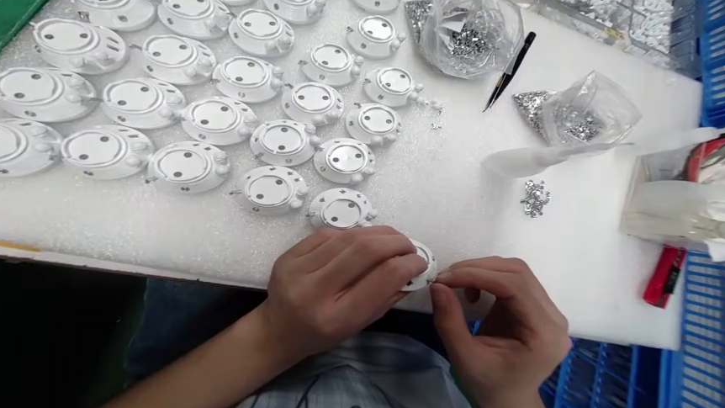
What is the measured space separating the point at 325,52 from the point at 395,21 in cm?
9.0

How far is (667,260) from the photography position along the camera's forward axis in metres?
0.245

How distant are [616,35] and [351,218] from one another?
1.256 feet

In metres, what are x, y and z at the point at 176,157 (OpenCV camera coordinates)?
(-0.111, -0.038, 0.166)

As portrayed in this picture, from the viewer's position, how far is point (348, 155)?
182 millimetres

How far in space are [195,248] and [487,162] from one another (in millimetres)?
229

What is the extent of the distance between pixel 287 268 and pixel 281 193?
0.192 ft

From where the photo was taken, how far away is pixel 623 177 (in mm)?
246

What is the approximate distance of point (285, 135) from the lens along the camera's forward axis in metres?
0.174

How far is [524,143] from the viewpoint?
225 millimetres

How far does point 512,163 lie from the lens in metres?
0.186

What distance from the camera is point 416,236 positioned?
0.210m

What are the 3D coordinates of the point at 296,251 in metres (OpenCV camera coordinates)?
(-0.038, 0.036, 0.168)

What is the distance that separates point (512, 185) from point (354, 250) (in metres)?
0.166

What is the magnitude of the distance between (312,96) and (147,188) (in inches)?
5.14

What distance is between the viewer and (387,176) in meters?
0.205

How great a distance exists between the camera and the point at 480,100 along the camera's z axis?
0.218 m

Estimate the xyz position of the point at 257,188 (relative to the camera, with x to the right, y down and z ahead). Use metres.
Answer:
(-0.066, -0.014, 0.174)
